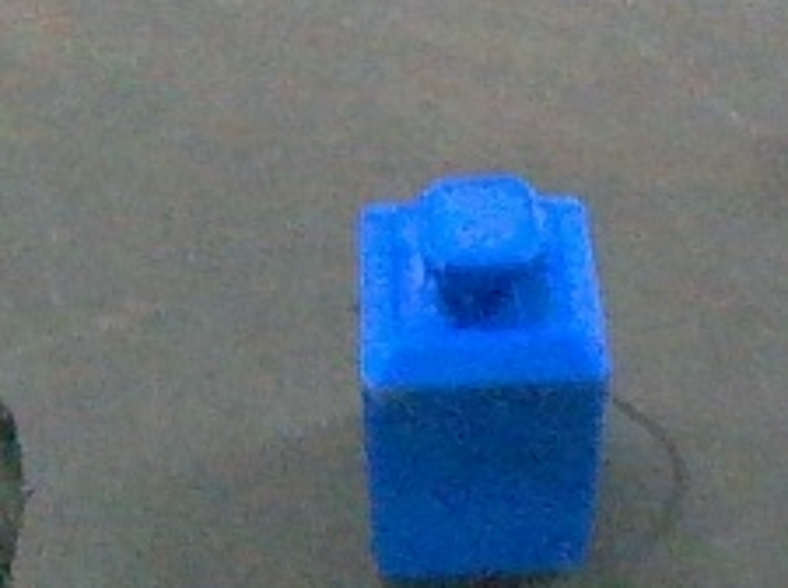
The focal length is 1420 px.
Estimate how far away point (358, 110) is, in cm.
40.9
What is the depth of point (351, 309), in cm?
35.3
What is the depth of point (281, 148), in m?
0.397
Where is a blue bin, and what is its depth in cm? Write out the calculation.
Location: (481, 278)
Opposite edges: (362, 378), (607, 378)
Size in the image = 607 - 362 = 245 px
Real size ≈ 4.4 cm
Distance from the camera = focal length · real size / size in the image = 1420 · 4.4 / 245 = 25.5 cm
